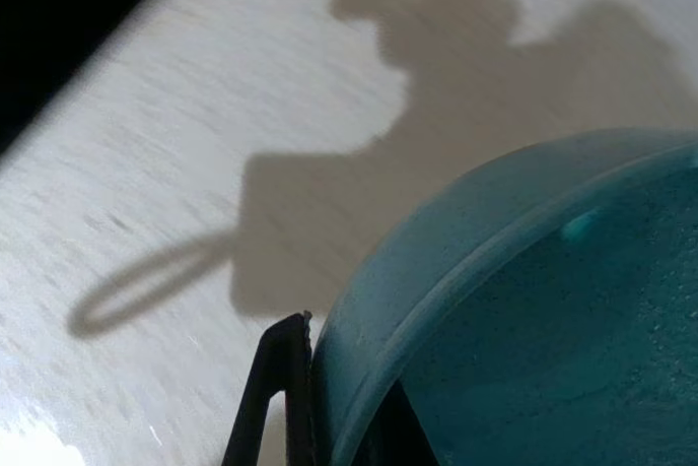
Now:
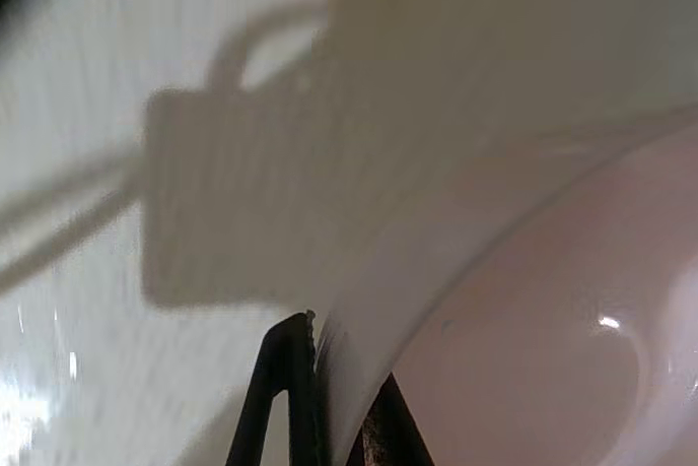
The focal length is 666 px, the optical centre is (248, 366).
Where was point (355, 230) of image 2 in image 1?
[392, 132]
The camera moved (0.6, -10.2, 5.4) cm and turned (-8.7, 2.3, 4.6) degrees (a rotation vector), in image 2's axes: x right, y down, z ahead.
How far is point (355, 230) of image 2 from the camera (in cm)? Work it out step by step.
Match in image 1: (392, 132)
Lens distortion: small
Corrected for the turn = (392, 132) rotated by (8.7, -2.3, -4.6) degrees = (349, 3)
Shift in y = 3 − 230 = -227 px
Pixels from centre = 3 − 366 = -363 px
Depth = (focal length × move down − pixels from centre × move ahead) ÷ shift = (666 × (-10.2) − (-363) × 5.4) ÷ (-227) = (-6793.2 − (-1960.2)) ÷ (-227) = -4833 ÷ (-227) = 21.3 cm
